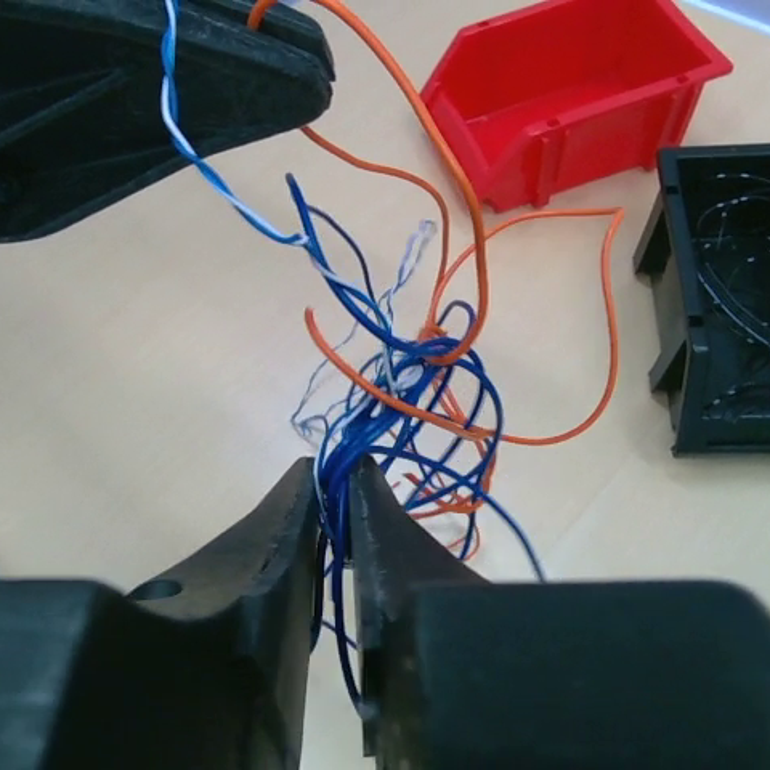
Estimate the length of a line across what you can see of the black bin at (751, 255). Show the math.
Actual size ≈ 17.9 cm
Edge pixels: (751, 146), (751, 451)
Size in pixels = 451 - 146 = 305 px
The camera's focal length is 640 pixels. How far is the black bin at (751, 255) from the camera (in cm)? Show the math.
Distance from the camera = focal length × actual size / size in pixels = 640 × 17.9 / 305 = 37.6 cm
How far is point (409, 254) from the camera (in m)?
0.470
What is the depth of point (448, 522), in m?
0.379
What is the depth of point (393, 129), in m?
0.530
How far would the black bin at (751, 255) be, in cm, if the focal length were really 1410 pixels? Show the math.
Distance from the camera = focal length × actual size / size in pixels = 1410 × 17.9 / 305 = 82.8 cm
